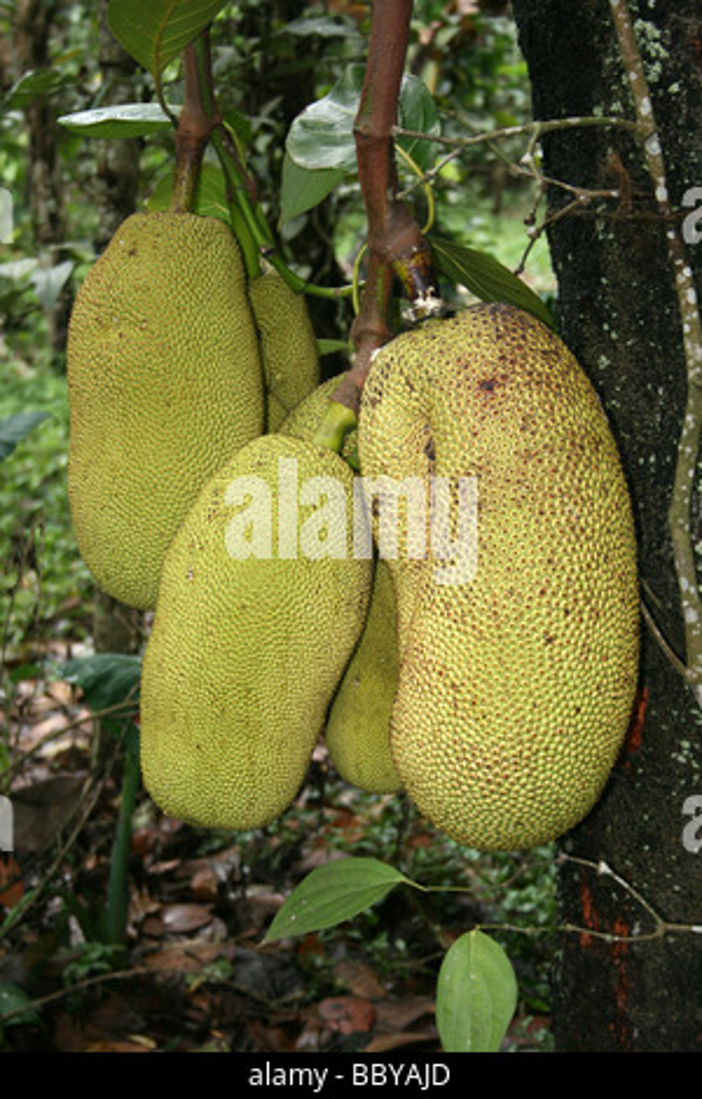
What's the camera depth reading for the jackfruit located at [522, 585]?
1069 millimeters
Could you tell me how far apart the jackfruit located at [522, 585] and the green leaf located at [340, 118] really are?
468 millimeters
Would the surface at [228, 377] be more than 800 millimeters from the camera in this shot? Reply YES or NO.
YES
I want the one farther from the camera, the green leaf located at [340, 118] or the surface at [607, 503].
the green leaf located at [340, 118]
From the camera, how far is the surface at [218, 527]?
1211 millimeters
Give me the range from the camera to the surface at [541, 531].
1072 millimeters
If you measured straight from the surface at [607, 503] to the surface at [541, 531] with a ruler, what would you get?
58 millimeters
